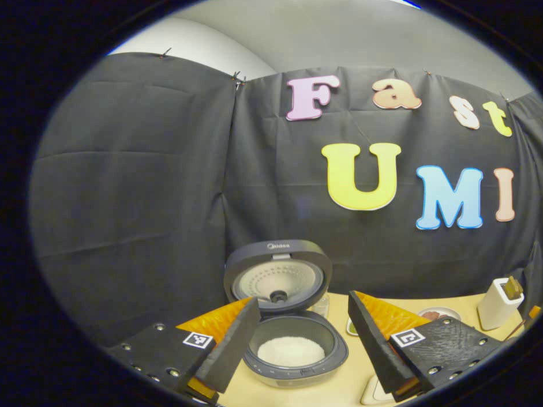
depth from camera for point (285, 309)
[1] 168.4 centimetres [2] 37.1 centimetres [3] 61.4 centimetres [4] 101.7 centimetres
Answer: [2]
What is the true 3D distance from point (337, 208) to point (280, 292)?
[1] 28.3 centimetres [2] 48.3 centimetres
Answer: [2]
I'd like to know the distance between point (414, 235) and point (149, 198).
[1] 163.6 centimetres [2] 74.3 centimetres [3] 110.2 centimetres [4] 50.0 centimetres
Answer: [3]
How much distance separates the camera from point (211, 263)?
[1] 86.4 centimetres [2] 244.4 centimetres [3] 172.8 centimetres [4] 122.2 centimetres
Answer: [1]
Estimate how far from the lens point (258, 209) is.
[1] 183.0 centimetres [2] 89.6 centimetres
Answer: [2]
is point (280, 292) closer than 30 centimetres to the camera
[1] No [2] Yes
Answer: [1]
